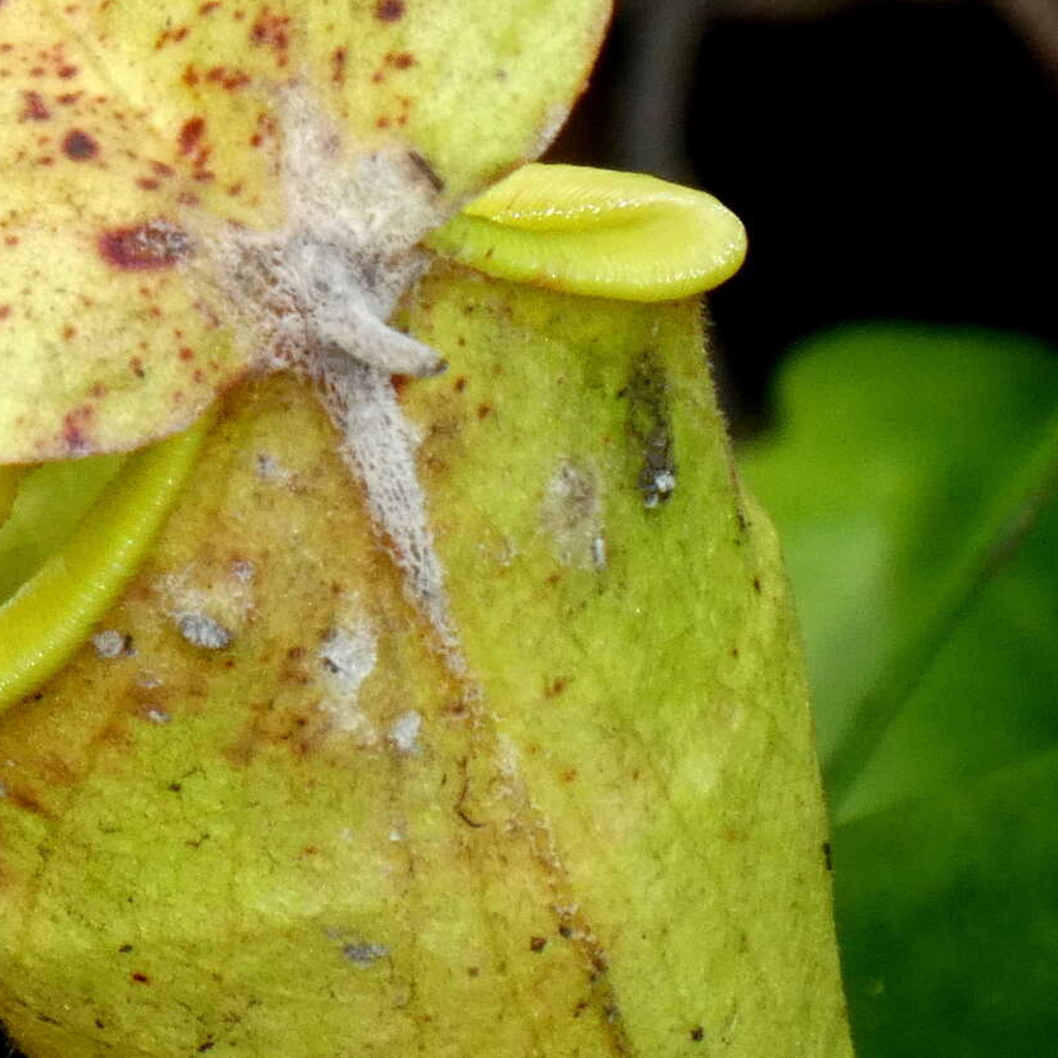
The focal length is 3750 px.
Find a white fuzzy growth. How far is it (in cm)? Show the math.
Location: (348, 313)
Endpoints: (296, 85), (457, 661)
Size in pixels = sqrt((457 - 296)**2 + (661 - 85)**2) = 598 px
True size ~ 2.4 cm
Depth = focal length * true size / size in pixels = 3750 * 2.4 / 598 = 15.1 cm
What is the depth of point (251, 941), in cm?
15.5
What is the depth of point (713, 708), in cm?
15.9
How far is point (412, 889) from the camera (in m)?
0.154
